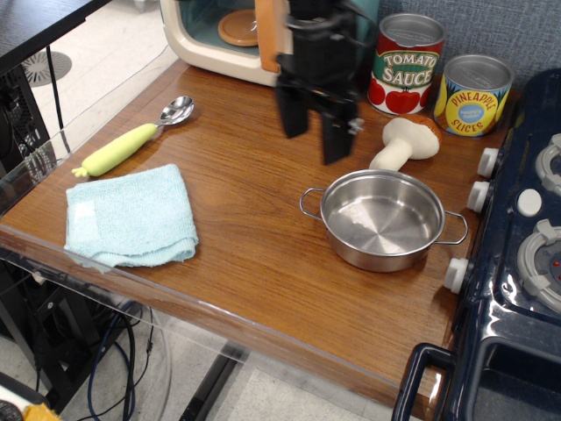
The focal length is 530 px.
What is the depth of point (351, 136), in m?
0.425
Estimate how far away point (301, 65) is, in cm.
40.6
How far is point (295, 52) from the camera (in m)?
0.406
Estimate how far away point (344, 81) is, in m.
0.405
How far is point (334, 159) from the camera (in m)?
0.432
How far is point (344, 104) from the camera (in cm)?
39.9
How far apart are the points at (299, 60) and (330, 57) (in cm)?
2.4
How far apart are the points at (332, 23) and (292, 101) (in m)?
0.090
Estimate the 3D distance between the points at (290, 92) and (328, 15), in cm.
8.4
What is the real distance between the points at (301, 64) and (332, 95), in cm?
3.7
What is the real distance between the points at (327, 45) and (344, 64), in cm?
2.6
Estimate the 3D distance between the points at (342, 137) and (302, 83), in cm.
5.2
